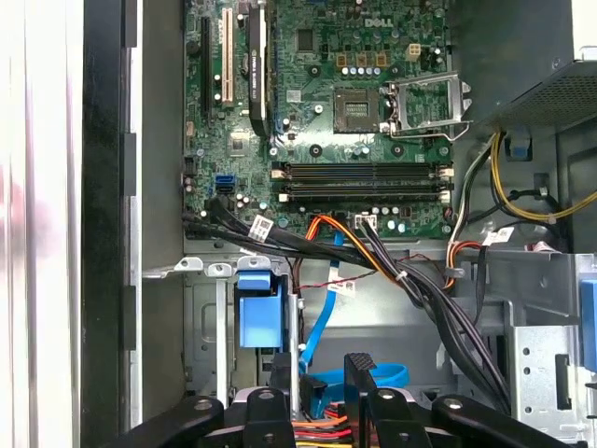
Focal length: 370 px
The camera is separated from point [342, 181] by 33 centimeters.
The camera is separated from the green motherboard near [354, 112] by 34 centimeters.
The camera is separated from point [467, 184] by 34 centimeters.
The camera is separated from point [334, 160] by 34 centimeters.
